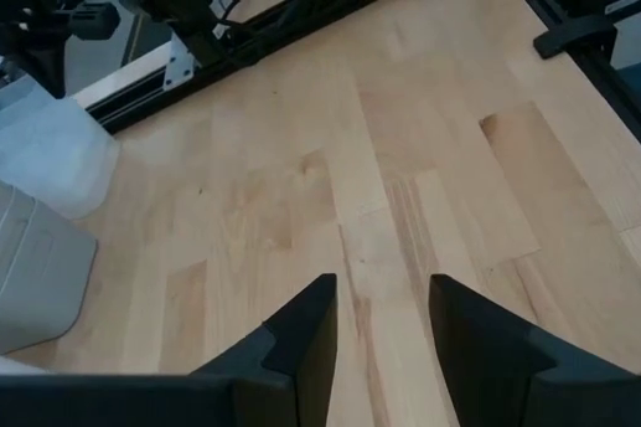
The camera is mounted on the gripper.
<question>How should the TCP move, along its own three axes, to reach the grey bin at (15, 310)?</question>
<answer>The fingertips will meet the grey bin at (15, 310) after a gripper-frame move of 0.326 m to the left, 0.147 m down and 0.228 m forward.</answer>
